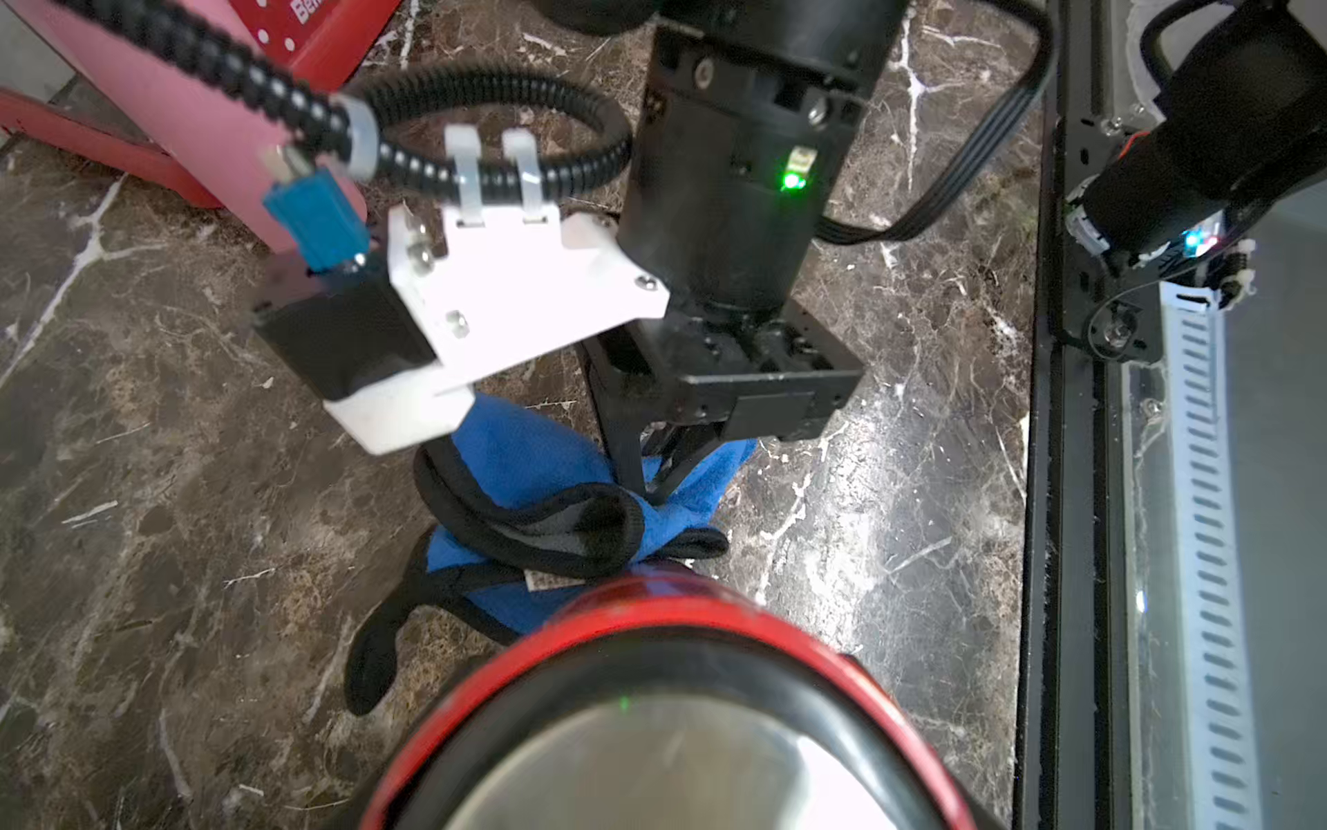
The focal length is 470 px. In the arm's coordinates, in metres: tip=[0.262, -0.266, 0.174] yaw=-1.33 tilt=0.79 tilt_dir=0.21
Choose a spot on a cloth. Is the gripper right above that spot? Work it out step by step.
Cloth: at (531, 460)
Spot straight below the gripper: (648, 615)
Error right in the picture ~ -0.050 m
Error up in the picture ~ 0.062 m
Picture right, in the arm's axes = (cos(yaw), sin(yaw)) = (cos(-1.33), sin(-1.33)) = (0.238, -0.971)
Picture up, in the arm's axes = (-sin(yaw), cos(yaw)) = (0.971, 0.238)
Move = error right * picture right + error up * picture up = -0.050 * (0.238, -0.971) + 0.062 * (0.971, 0.238) = (0.048, 0.063) m
Goal = tip + move = (0.262, -0.266) + (0.048, 0.063) = (0.310, -0.203) m
Distance to move = sqrt(0.048**2 + 0.063**2) = 0.079 m
Lined up (within 0.02 m)? 0.079 >= 0.02, so no
